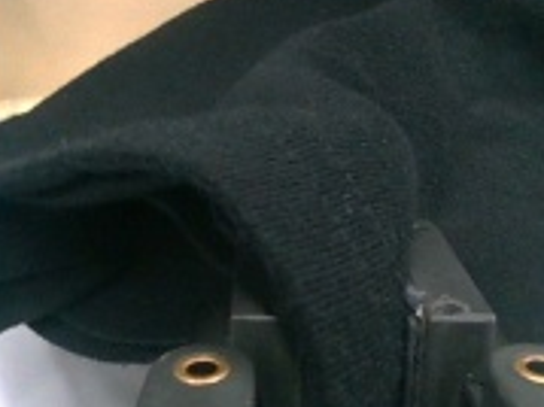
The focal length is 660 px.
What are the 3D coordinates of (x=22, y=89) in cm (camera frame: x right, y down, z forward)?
(-13.0, -5.9, 34.7)

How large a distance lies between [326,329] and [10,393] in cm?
19.0

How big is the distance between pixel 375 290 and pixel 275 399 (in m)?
0.019

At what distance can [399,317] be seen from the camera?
0.273 feet

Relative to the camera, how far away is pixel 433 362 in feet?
0.257

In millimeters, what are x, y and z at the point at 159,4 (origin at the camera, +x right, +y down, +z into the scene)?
(-62, -110, 370)

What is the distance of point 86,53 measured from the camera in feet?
1.182

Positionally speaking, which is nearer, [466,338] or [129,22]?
[466,338]

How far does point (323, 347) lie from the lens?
0.078m

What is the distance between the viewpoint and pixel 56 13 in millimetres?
343

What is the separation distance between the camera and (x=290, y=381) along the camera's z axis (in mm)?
80

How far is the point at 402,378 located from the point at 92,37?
1.045ft

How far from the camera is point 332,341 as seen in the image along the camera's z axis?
0.258 feet

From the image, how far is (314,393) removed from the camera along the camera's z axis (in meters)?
0.078

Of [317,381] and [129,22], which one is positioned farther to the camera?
[129,22]

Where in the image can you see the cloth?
(363, 132)

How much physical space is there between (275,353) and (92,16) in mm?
313
